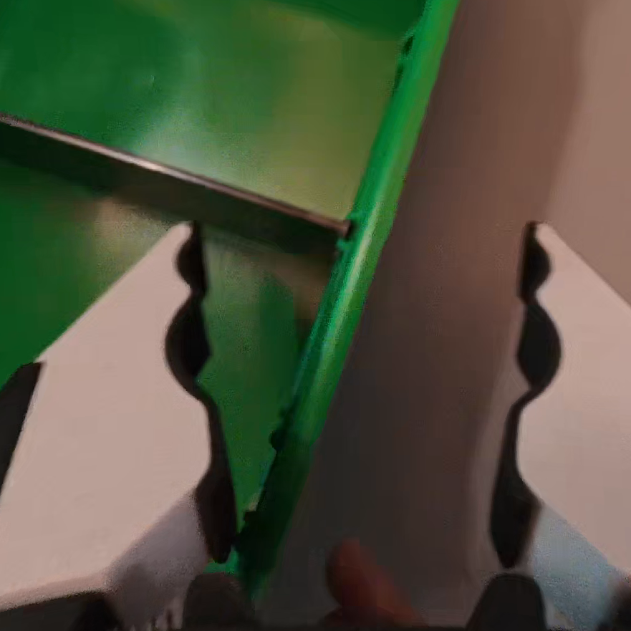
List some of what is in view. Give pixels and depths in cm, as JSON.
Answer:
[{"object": "dark divider", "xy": [11, 122], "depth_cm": 14.8}, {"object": "empty green bin", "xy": [197, 47], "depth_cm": 21.5}]

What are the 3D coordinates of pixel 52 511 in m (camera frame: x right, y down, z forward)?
(-0.030, 0.022, 0.072)

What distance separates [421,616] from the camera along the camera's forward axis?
20.2 centimetres

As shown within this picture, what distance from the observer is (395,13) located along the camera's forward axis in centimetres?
20.7

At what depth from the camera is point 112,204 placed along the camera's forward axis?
0.215m

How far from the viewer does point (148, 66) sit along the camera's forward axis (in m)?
0.217

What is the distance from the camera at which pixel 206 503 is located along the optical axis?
0.243ft

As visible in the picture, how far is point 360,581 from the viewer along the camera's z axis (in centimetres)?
20.1

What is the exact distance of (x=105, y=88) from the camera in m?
0.218

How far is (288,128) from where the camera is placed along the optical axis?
0.210m
